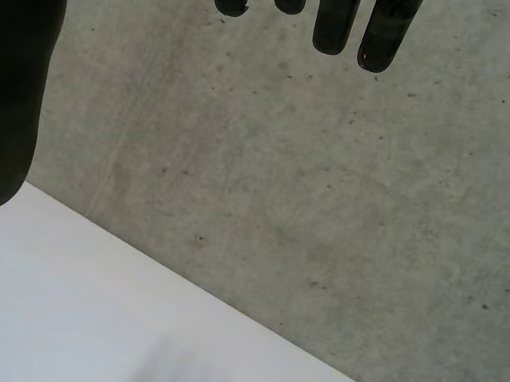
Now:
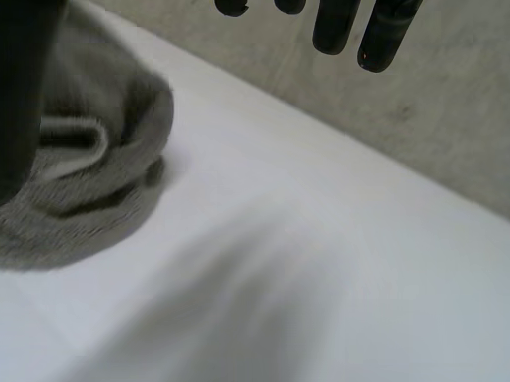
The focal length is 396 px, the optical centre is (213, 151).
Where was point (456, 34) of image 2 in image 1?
[235, 181]
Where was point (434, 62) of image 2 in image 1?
[220, 201]
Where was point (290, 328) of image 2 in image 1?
out of view
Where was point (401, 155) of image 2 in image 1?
[198, 278]
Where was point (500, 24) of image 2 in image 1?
[263, 178]
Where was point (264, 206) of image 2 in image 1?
[50, 357]
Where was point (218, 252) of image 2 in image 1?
out of view
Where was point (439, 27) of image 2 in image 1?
[223, 174]
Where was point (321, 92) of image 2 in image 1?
[132, 219]
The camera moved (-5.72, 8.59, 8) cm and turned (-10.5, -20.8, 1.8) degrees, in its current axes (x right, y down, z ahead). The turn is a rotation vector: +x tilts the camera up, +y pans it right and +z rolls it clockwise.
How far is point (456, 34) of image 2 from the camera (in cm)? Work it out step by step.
In image 1: (235, 181)
Lens distortion: small
Without the rotation = (235, 181) rotated by (10.5, 20.8, -1.8) degrees = (390, 104)
Shift in y = 104 − 34 = 70 px
Pixels from centre = 104 − 151 = -47 px
Depth = (focal length × move down − pixels from centre × move ahead) / shift = (396 × 8.59 − (-47) × 8) / 70 = (3401.64 − (-376)) / 70 = 3777.64 / 70 = 54.0 cm
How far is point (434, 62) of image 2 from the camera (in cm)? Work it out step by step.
In image 1: (220, 201)
Lens distortion: small
Without the rotation = (220, 201) rotated by (10.5, 20.8, -1.8) degrees = (372, 126)
Shift in y = 126 − 62 = 64 px
Pixels from centre = 126 − 151 = -25 px
Depth = (focal length × move down − pixels from centre × move ahead) / shift = (396 × 8.59 − (-25) × 8) / 64 = (3401.64 − (-200)) / 64 = 3601.64 / 64 = 56.3 cm
